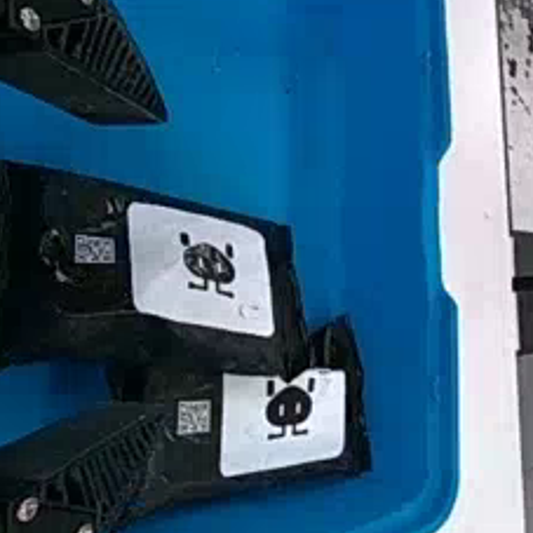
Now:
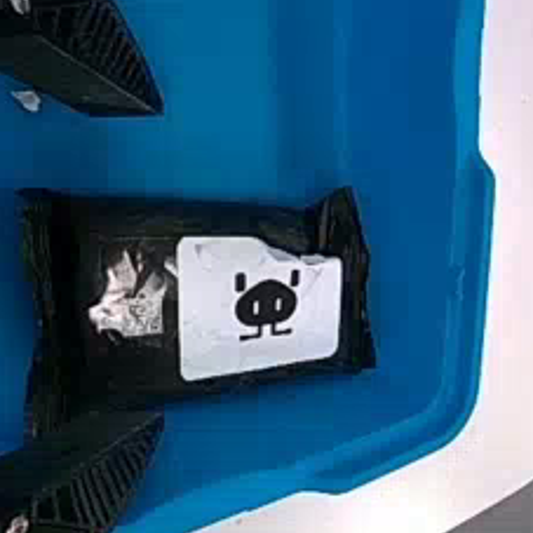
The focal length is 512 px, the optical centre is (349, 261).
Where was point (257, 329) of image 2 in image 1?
[281, 429]
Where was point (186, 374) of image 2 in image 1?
[225, 470]
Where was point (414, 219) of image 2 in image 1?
[397, 340]
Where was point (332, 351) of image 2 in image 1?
[338, 451]
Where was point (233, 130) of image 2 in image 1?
hidden
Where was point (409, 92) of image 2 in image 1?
[389, 246]
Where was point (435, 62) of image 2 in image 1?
[407, 225]
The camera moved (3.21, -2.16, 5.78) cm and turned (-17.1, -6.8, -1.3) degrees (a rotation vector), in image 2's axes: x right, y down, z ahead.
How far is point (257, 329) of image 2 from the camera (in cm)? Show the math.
Match in image 1: (281, 429)
Lens distortion: small
Corrected for the turn = (281, 429) rotated by (17.1, 6.8, 1.3) degrees = (343, 269)
Disparity in x = 343 - 257 = 86 px
Pixels from centre = 343 - 349 = -6 px
Depth = (focal length × move right - pixels from centre × move ahead) / disparity = (512 × 3.21 - (-6) × 5.78) / 86 = (1643.52 - (-34.68)) / 86 = 1678.2 / 86 = 19.5 cm
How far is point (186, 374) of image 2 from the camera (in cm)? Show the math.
Match in image 1: (225, 470)
Lens distortion: small
Corrected for the turn = (225, 470) rotated by (17.1, 6.8, 1.3) degrees = (292, 302)
Disparity in x = 292 - 186 = 106 px
Pixels from centre = 292 - 349 = -57 px
Depth = (focal length × move right - pixels from centre × move ahead) / disparity = (512 × 3.21 - (-57) × 5.78) / 106 = (1643.52 - (-329.46)) / 106 = 1972.98 / 106 = 18.6 cm
